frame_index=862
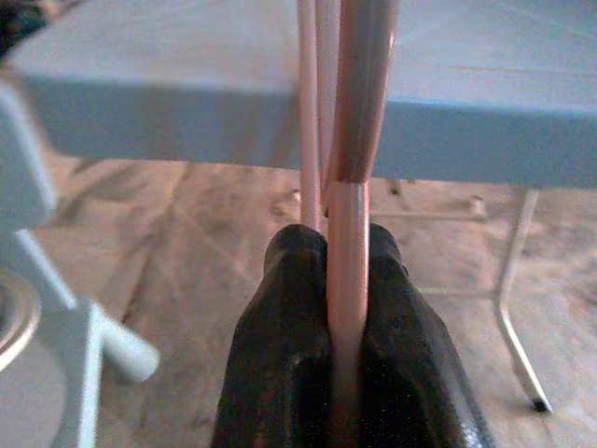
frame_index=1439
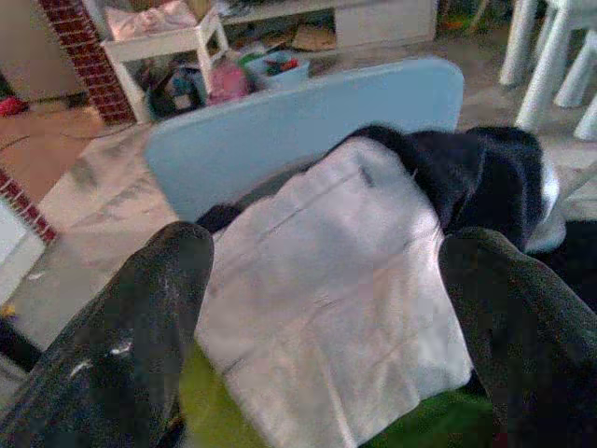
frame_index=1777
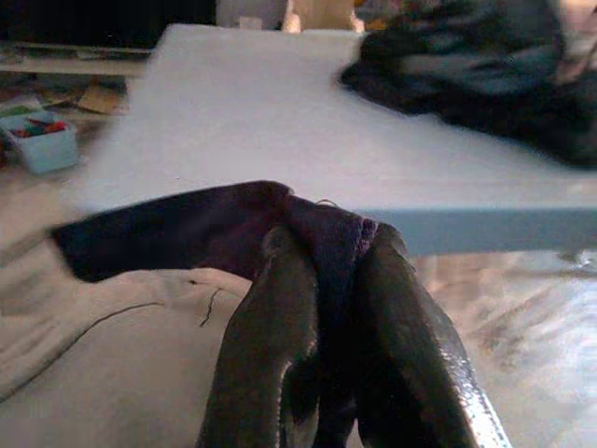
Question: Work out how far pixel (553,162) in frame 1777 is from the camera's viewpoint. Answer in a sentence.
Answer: I'd say 34.3 cm.

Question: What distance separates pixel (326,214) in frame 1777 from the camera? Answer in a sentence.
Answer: It's 7.4 cm away.

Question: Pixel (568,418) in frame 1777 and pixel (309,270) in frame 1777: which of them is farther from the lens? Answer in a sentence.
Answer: The more distant is pixel (568,418) in frame 1777.

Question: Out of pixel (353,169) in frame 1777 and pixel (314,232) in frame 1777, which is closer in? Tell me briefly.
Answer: pixel (314,232) in frame 1777

